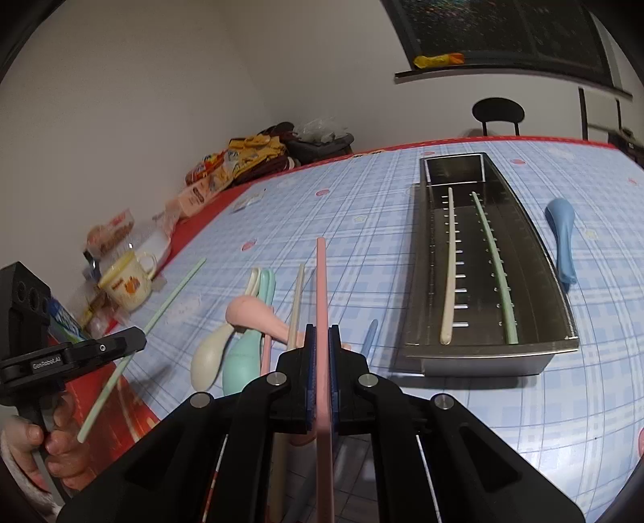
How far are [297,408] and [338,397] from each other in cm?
1.5

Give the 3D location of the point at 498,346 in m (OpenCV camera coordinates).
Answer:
(0.084, 0.037, 0.090)

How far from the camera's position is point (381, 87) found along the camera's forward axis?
0.957 meters

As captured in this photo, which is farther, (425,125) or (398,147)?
(425,125)

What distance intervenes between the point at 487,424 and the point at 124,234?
63.5 cm

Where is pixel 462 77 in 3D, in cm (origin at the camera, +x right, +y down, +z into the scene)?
(66.5, -89.0, 75.5)

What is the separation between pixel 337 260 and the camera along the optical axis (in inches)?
10.17

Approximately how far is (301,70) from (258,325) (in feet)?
4.450

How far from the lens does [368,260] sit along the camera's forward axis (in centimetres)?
23.9

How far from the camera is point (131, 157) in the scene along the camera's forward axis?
2.044 feet

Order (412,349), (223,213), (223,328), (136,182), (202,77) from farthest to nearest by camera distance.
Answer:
(202,77) → (136,182) → (223,213) → (223,328) → (412,349)

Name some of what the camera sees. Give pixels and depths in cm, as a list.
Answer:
- beige spoon (209, 358): 18.9 cm
- mint spoon (242, 358): 17.6 cm
- blue chopstick (369, 336): 17.2 cm
- checked tablecloth (362, 225): 29.2 cm
- beige chopstick (296, 306): 22.1 cm
- pink spoon (258, 316): 20.6 cm

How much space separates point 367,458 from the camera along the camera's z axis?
0.106 metres

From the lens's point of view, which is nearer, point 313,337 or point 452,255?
point 313,337

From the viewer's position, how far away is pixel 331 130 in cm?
100.9

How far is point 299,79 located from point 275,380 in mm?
1427

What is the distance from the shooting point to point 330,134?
100.7 cm

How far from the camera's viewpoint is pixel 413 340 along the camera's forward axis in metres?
0.113
